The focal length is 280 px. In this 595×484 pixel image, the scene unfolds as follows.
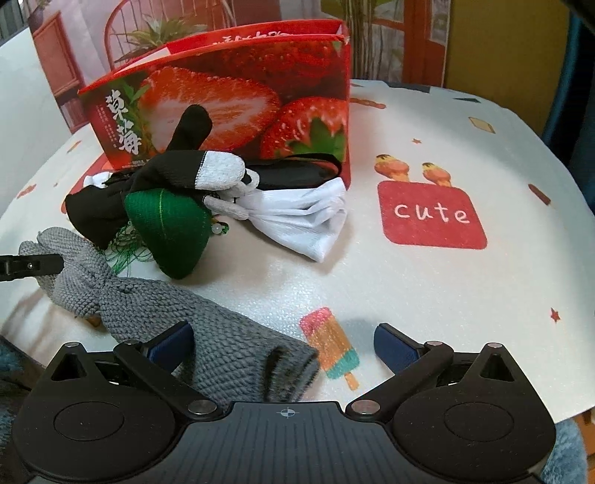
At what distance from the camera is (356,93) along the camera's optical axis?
1.310ft

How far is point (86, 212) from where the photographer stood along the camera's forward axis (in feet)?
0.66

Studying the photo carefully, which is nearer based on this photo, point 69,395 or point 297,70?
point 69,395

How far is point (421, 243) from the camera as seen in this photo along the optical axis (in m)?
0.20

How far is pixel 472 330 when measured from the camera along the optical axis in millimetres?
151

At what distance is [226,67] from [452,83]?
0.62 metres

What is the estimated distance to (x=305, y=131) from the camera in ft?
0.81

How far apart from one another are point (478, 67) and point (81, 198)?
0.80 m

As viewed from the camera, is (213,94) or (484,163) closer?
(213,94)

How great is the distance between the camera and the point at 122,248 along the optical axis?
0.741ft

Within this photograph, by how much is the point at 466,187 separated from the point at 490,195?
1.15 inches

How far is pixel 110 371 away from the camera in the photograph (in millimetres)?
73

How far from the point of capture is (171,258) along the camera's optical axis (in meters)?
0.17

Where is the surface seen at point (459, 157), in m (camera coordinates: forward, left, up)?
(0.269, -0.207, 0.122)

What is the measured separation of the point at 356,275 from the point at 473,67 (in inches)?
26.36

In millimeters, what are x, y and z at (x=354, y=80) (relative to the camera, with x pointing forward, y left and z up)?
(458, -137, 356)

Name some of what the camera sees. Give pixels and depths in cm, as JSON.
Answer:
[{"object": "red strawberry box", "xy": [231, 108], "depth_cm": 23.7}]

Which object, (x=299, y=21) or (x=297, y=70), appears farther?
(x=299, y=21)
